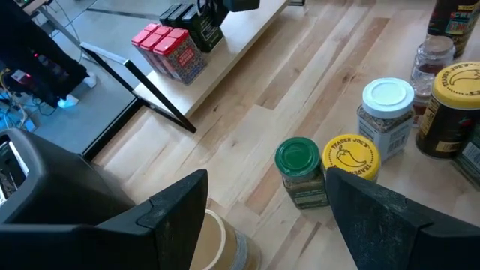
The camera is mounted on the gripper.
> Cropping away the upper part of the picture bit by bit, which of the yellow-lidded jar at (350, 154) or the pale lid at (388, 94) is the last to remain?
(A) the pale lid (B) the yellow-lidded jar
(B)
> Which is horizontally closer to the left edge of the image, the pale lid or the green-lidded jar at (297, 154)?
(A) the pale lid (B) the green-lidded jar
(B)
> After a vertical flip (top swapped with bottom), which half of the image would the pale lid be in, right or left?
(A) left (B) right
(B)
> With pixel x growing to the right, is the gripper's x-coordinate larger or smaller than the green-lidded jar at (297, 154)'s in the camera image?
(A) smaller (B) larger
(A)
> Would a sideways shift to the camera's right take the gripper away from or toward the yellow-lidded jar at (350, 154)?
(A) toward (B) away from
(A)
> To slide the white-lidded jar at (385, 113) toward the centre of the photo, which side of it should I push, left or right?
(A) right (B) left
(A)
